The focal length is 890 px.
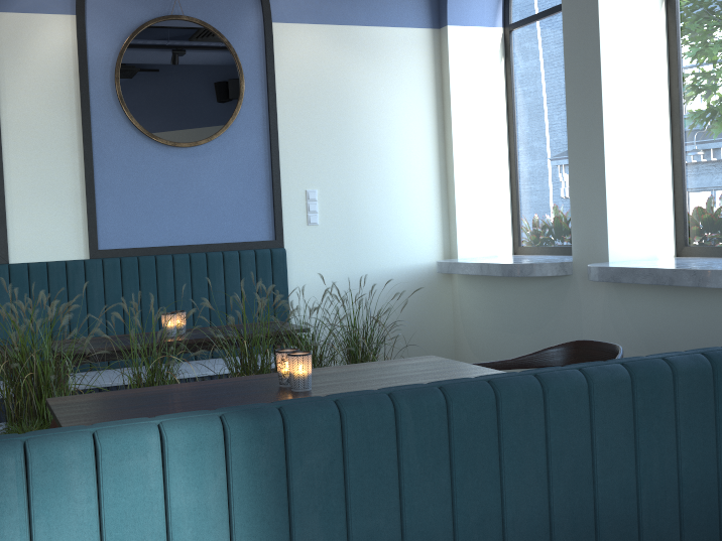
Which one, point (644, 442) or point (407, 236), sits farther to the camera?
point (407, 236)

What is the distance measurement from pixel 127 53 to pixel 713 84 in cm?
347

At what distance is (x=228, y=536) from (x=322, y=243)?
470 centimetres

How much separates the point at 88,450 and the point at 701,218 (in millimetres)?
4385

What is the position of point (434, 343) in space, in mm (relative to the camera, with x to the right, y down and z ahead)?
(530, 529, 6587)

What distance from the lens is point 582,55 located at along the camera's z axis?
5149 mm

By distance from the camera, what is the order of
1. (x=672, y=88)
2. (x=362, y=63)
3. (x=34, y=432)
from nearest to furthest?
(x=34, y=432) → (x=672, y=88) → (x=362, y=63)

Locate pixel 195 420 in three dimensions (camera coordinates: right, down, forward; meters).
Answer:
(-0.29, 0.26, 1.53)

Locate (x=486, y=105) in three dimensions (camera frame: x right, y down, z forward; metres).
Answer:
(0.92, -1.21, 6.60)

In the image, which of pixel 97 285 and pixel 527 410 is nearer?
pixel 527 410

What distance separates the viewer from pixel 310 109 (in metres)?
6.14

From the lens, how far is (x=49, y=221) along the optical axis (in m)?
5.43

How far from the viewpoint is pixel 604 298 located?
512 centimetres

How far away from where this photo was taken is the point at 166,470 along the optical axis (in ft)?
4.90

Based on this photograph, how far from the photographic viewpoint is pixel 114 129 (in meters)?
5.58

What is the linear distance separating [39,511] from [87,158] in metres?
4.40

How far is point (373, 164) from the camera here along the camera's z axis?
20.8 feet

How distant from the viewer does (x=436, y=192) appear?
6.57m

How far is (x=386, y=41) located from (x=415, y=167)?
92cm

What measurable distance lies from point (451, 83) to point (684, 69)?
1.79 meters

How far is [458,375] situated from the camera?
3012 mm

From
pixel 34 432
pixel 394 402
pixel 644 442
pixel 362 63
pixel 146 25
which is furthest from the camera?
pixel 362 63

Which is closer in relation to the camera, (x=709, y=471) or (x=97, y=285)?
(x=709, y=471)
